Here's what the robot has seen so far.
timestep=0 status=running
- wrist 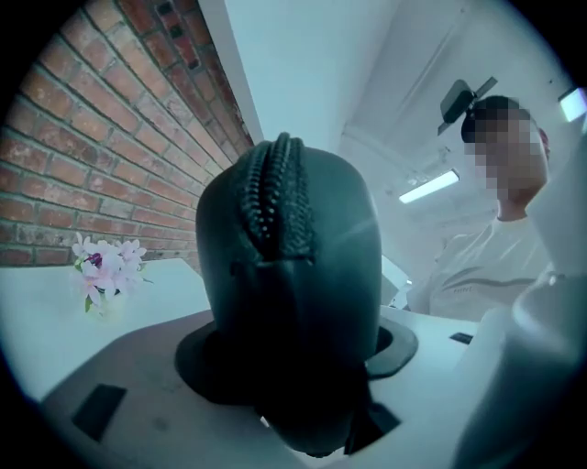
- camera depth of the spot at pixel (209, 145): 44.7 cm.
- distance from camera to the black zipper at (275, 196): 5.2 cm.
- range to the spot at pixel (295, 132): 69.5 cm.
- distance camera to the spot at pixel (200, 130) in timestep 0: 36.9 cm.
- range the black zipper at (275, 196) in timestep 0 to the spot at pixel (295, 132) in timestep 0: 85.9 cm.
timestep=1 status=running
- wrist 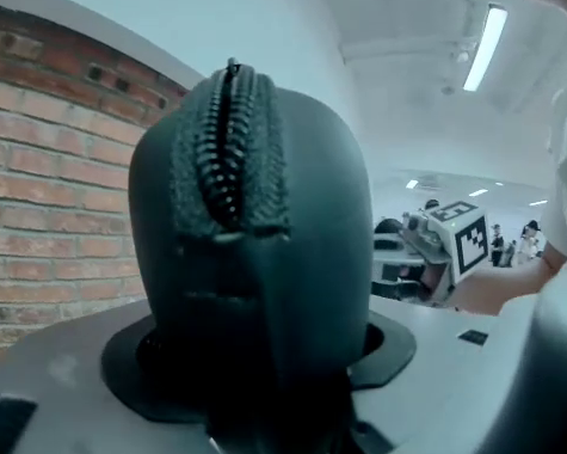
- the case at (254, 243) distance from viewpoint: 6.3 cm.
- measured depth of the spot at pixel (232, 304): 6.5 cm.
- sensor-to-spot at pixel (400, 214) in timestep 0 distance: 307.5 cm.
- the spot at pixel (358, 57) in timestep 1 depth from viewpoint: 140.0 cm.
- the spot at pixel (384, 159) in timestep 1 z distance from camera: 283.1 cm.
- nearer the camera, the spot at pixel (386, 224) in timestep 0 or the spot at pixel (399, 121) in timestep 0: The spot at pixel (399, 121) in timestep 0.
